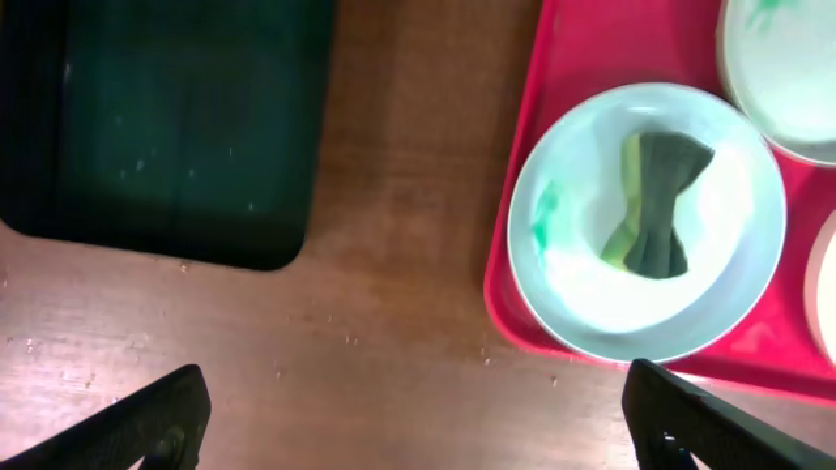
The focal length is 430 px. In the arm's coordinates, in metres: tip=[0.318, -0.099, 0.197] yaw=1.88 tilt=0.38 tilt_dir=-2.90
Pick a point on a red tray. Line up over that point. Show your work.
Red tray: pixel (533, 110)
Where the gripper would land: (409, 260)
Offset right in the picture ≈ 0.084 m
Offset up in the picture ≈ 0.106 m
Picture right, in the arm's axes = (cos(yaw), sin(yaw)) = (cos(1.88), sin(1.88)) = (-0.304, 0.953)
Picture up, in the arm's axes = (-sin(yaw), cos(yaw)) = (-0.953, -0.304)
Move = offset right × picture right + offset up × picture up = 0.084 × (-0.304, 0.953) + 0.106 × (-0.953, -0.304) = (-0.127, 0.048) m
Target = tip + move = (0.318, -0.099) + (-0.127, 0.048) = (0.191, -0.051) m
Length of the move = √((-0.127)² + 0.048²) = 0.136 m
Already lined up (within 0.02 m)? 0.136 ≥ 0.02, so no
